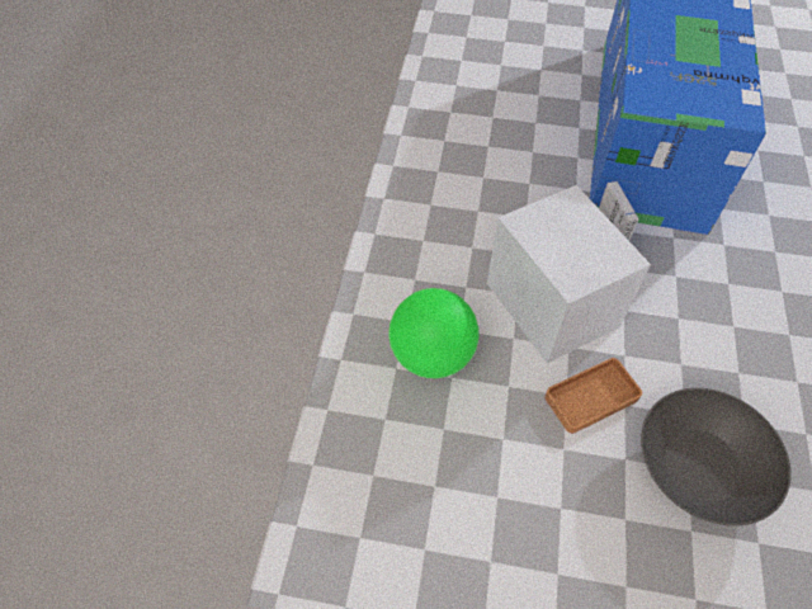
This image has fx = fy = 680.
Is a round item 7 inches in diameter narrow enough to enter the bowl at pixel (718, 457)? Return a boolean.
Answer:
False
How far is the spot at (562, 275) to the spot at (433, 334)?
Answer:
4 inches.
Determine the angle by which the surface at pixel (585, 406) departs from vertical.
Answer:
90°.
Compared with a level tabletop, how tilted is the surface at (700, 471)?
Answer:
0°.
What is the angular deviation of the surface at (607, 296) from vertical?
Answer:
0°.
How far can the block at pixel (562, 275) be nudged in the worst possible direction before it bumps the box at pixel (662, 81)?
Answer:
2 inches.
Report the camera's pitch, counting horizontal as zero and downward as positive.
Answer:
55°.
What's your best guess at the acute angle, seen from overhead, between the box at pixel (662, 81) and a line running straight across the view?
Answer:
77°.
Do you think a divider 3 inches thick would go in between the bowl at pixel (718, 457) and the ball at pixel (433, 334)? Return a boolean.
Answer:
True
